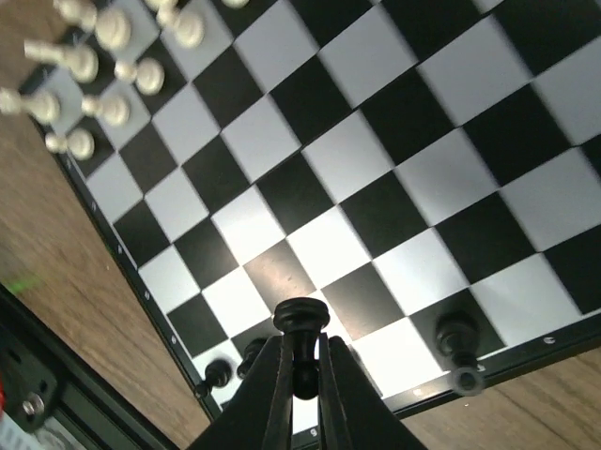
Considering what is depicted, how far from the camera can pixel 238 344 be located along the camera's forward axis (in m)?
0.207

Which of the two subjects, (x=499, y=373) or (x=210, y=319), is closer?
(x=499, y=373)

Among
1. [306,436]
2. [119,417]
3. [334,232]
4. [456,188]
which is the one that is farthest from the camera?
[119,417]

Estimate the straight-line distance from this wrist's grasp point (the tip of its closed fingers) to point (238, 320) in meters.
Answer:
0.116

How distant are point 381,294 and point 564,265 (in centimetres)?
7.7

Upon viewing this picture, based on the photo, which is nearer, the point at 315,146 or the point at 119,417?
the point at 315,146

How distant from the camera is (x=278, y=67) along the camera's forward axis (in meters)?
0.176

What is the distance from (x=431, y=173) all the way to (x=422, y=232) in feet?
0.087

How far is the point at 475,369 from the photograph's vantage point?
0.433ft

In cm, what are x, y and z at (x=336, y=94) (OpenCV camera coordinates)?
(1.8, -6.1, 17.0)

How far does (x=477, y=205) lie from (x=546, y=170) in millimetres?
29

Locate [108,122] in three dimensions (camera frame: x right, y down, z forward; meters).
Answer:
(-0.111, -0.060, 0.213)

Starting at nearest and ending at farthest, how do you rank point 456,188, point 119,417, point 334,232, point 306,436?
point 456,188 < point 334,232 < point 306,436 < point 119,417

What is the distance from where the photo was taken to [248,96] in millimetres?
183

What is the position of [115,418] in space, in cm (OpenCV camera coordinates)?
(-13.7, 14.5, 27.2)

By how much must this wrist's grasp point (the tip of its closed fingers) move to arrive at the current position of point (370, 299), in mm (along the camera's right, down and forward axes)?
(33, 2, 84)

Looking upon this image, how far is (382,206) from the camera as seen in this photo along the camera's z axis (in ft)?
0.560

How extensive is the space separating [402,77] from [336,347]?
4.94 inches

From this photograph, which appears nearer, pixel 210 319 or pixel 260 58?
pixel 260 58

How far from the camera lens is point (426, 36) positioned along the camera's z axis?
0.154 metres

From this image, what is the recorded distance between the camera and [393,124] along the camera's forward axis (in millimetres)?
164

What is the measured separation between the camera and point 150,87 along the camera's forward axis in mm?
196

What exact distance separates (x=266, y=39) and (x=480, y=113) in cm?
10.4

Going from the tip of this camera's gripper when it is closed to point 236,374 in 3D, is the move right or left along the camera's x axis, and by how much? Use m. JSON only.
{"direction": "left", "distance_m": 0.038}

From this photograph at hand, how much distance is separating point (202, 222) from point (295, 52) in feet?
0.329

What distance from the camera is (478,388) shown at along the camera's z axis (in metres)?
0.132

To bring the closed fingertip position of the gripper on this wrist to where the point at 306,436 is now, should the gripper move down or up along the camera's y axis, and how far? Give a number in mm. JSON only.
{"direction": "down", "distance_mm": 83}
